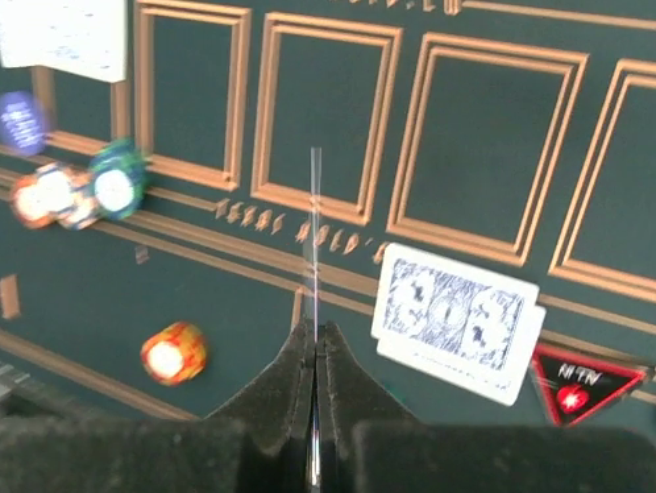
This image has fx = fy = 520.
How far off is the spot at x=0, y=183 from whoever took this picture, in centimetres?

42.6 centimetres.

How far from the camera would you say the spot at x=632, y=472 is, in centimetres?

3.2 centimetres.

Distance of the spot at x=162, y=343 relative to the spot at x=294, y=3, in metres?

0.249 metres.

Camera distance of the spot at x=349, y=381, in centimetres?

9.8 centimetres.

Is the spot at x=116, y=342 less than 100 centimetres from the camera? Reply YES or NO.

YES.

